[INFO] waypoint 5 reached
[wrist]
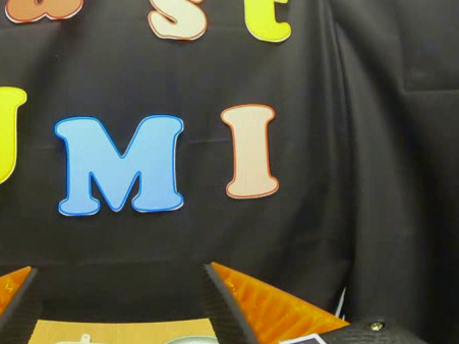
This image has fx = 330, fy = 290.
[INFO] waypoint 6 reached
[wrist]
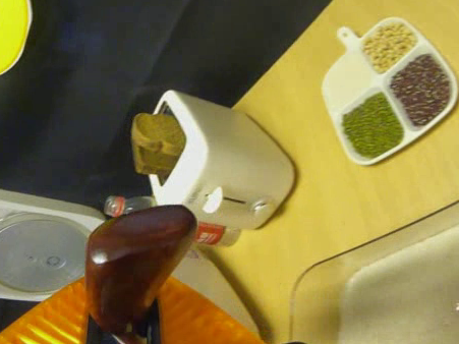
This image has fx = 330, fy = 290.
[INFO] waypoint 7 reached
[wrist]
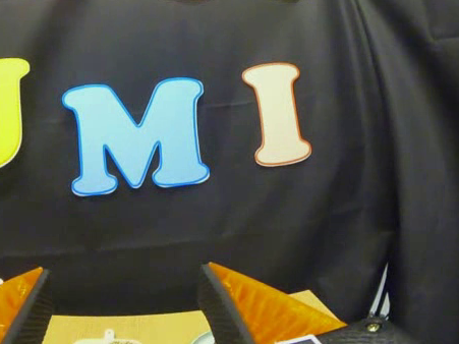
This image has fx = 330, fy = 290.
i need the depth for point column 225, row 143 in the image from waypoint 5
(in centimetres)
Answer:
94.6
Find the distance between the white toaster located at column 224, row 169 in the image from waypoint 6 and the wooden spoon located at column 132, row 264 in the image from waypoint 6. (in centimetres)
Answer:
29.6
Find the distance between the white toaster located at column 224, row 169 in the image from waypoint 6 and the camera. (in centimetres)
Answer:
37.4
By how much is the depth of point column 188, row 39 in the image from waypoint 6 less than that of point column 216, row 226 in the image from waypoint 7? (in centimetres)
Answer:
30.8
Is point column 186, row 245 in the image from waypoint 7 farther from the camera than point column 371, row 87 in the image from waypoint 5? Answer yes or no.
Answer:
no
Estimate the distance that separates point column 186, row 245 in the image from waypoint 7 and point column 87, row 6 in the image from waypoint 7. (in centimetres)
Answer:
74.4
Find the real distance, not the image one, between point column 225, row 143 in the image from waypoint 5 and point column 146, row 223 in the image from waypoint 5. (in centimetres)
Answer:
34.0
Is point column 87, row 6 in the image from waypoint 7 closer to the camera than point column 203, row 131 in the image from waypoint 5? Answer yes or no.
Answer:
yes
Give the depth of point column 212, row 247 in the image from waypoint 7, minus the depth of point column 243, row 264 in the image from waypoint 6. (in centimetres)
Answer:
35.3
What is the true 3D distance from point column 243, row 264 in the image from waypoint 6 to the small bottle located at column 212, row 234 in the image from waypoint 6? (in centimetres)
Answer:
7.9
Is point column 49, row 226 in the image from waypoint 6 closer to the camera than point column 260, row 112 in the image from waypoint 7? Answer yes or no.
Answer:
yes
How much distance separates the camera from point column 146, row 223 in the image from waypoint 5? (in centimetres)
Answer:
86.9
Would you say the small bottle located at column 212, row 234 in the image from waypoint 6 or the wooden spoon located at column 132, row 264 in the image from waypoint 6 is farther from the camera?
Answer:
small bottle
